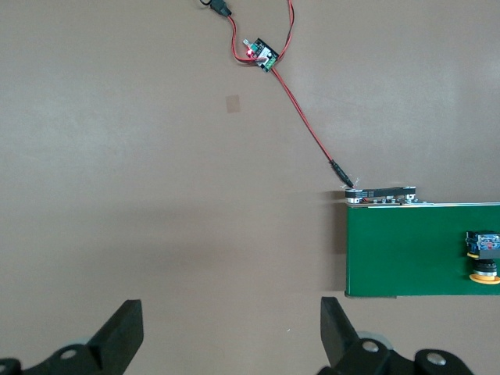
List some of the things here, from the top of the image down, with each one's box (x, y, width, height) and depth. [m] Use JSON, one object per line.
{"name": "small green circuit board", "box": [244, 38, 35, 35], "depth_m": 0.517}
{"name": "black power connector", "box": [329, 159, 25, 29], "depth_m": 0.539}
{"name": "green box", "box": [346, 203, 154, 94], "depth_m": 0.480}

